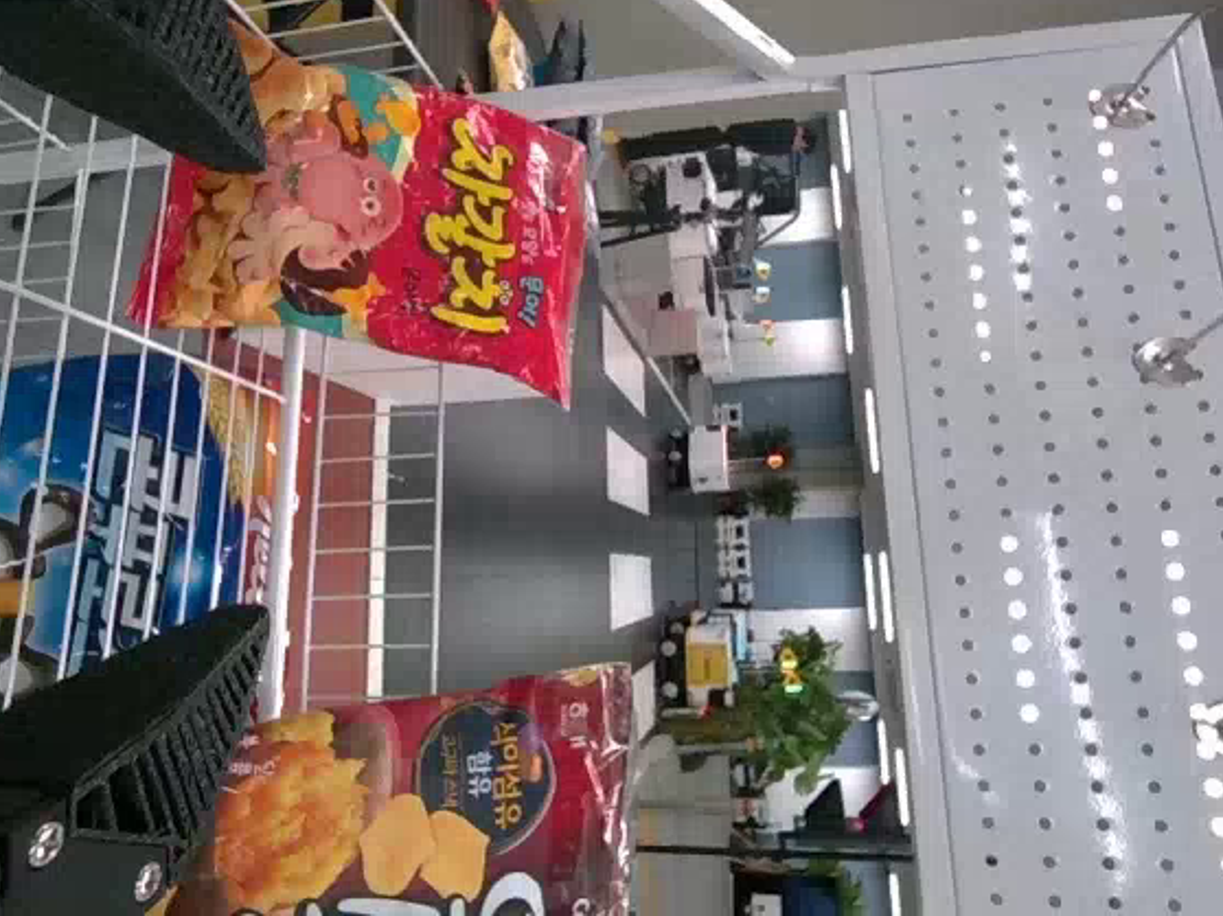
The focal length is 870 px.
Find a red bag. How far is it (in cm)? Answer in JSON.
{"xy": [413, 215], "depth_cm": 46.6}
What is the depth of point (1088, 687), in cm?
40.7
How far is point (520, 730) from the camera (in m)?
0.431
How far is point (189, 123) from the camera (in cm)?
12.7
